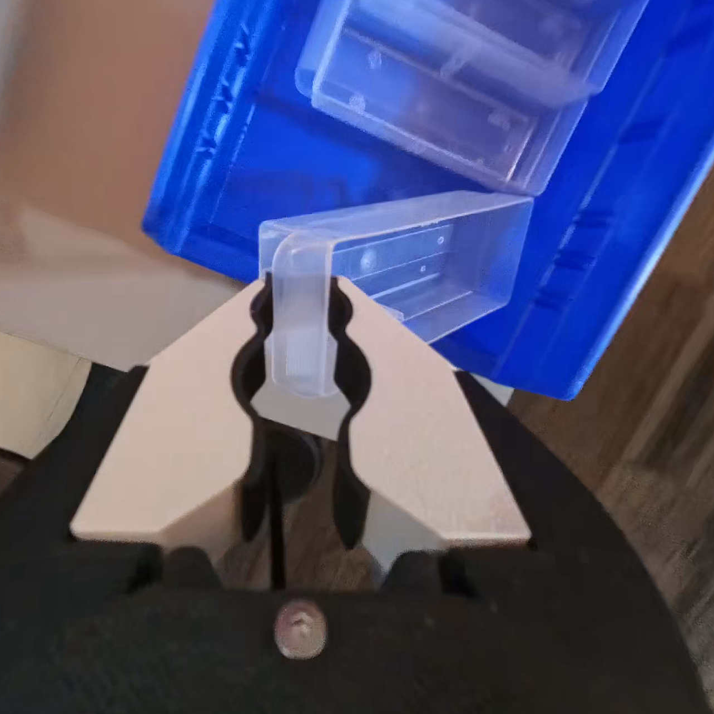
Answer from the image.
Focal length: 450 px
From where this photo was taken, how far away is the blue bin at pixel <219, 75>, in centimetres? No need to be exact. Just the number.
17
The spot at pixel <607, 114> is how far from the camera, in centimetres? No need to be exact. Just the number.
26
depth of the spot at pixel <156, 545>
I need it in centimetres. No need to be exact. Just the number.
6
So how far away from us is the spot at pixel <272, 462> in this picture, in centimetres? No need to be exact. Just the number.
109
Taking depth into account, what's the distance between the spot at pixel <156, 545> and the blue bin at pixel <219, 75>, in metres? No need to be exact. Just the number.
0.19
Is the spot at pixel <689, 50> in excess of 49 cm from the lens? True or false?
False
